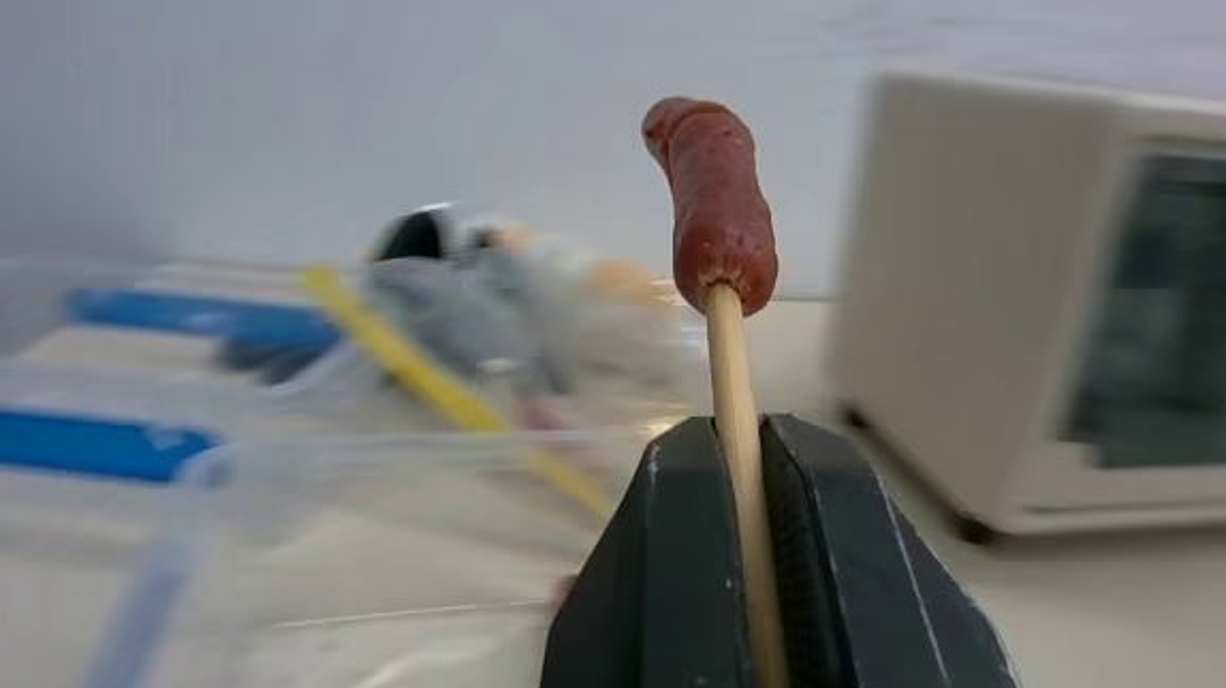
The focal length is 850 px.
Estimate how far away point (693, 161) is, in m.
0.139
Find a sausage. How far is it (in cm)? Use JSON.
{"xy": [703, 146], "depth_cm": 14.2}
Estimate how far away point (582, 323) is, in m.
0.393
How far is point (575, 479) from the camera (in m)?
0.336
